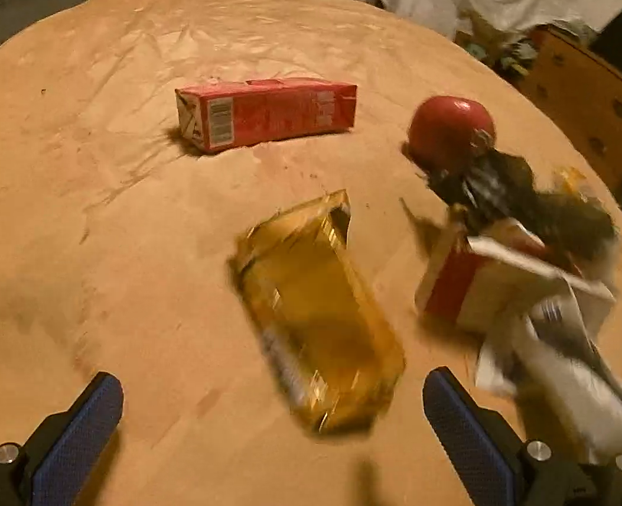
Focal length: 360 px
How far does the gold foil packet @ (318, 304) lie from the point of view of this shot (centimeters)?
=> I'd estimate 14.3 centimeters.
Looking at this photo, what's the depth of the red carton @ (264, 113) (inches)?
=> It's about 9.6 inches away.
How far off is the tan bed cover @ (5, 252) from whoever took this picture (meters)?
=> Somewhere near 0.135 meters.
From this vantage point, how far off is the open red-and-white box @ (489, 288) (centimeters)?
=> Depth: 16.9 centimeters.
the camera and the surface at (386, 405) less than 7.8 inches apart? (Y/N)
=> Y.
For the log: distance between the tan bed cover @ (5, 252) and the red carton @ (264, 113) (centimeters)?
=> It comes to 19.1 centimeters.
